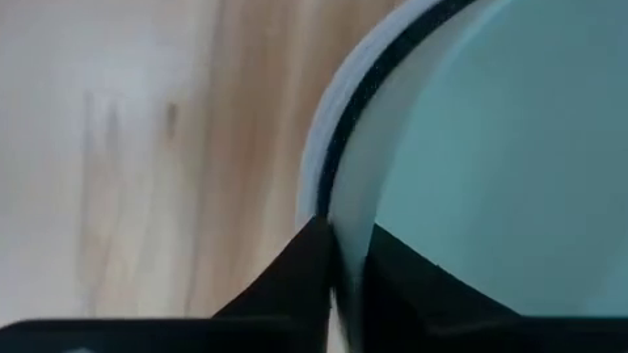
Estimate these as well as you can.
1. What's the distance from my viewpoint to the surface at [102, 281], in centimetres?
20.5 cm
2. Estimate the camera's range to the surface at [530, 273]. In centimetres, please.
13.7 cm
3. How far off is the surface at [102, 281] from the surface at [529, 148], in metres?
0.194 m
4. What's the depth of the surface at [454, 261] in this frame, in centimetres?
12.9 cm
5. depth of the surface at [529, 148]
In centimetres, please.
12.4 cm
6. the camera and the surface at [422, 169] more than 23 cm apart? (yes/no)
no
